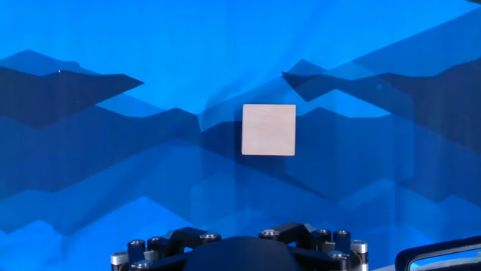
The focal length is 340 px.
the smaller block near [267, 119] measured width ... 61 mm
